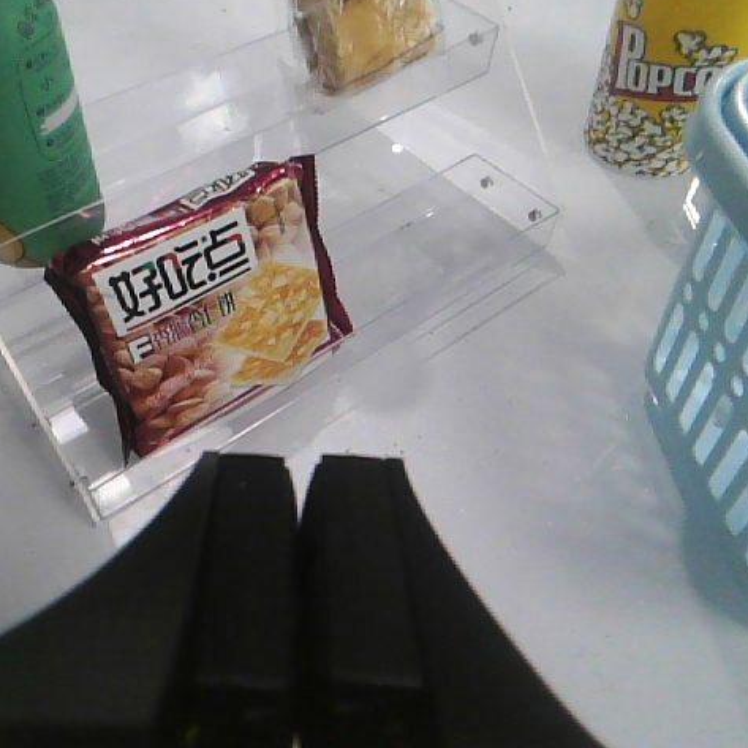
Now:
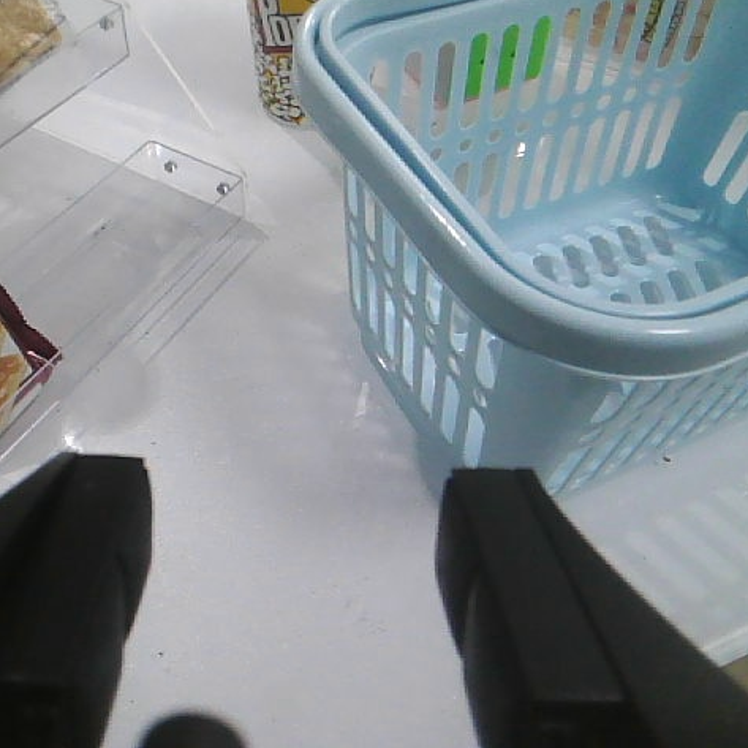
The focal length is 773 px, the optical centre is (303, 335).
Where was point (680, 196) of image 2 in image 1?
out of view
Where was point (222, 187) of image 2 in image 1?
[534, 214]
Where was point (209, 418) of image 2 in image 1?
[475, 431]
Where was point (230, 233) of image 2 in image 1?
[528, 259]
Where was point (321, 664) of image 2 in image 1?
hidden
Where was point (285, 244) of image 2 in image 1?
[582, 284]
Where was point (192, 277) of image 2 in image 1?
[482, 293]
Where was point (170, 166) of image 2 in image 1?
[486, 182]
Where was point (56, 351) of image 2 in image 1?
[351, 328]
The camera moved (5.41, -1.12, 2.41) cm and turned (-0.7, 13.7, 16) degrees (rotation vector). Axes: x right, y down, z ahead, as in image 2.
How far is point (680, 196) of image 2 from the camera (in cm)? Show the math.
Same point in image 1: out of view, so can't triangulate
Depth: about 52.3 cm
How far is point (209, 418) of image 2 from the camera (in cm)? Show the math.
Same point in image 1: (475, 431)
Lens distortion: small
Without the rotation = (475, 431) rotated by (0.7, -13.7, -16) degrees = (307, 395)
Disparity in x = 307 - 209 = 98 px
Pixels from centre = 307 - 303 = 4 px
Depth = (focal length * move right - pixels from centre * move ahead) / disparity = (773 * 5.41 - 4 * 2.41) / 98 = (4181.93 - 9.64) / 98 = 4172.29 / 98 = 42.6 cm
